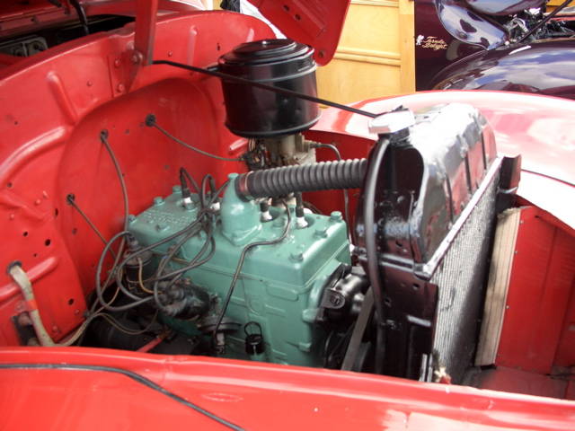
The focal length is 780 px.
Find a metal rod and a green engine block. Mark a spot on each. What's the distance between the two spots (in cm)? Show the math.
Metal rod: pixel (265, 87), depth ≈ 179.1 cm
Green engine block: pixel (262, 273), depth ≈ 176.1 cm
Offset in the image plane ≈ 42.3 cm
Depth offset = 179.1 - 176.1 = 3.0 cm
Total distance = √(offset in the image plane² + depth offset²) = √(42.3² + 3.0²) = 42.4 cm
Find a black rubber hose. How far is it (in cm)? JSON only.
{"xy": [302, 179], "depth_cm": 166.2}
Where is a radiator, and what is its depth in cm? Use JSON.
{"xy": [435, 241], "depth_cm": 141.4}
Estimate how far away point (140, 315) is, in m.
2.010
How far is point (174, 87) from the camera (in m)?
2.055
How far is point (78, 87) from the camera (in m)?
1.691
